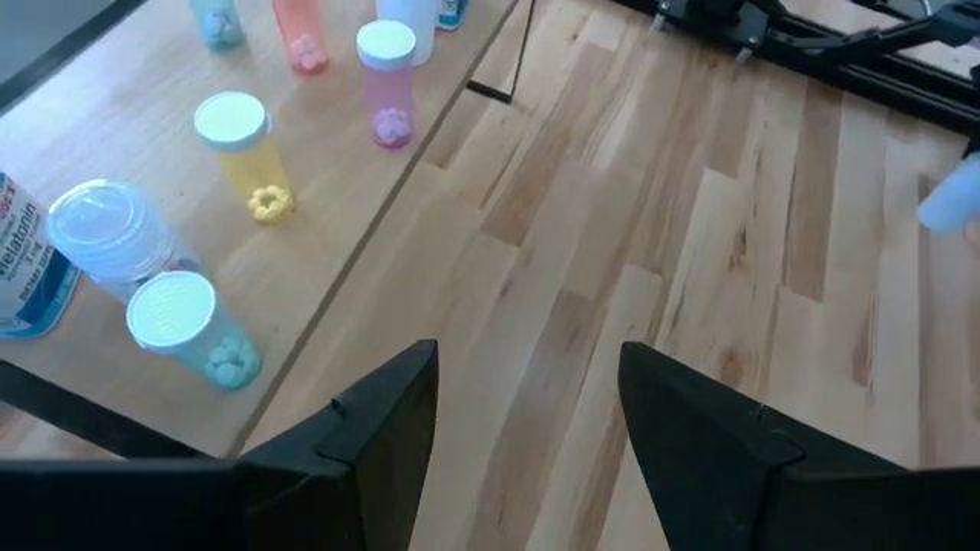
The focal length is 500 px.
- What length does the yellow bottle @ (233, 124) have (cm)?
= 6.2
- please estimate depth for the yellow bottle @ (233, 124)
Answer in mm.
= 192
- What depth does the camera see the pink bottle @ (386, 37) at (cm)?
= 22.5
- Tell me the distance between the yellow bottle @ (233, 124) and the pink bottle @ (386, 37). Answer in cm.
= 8.0
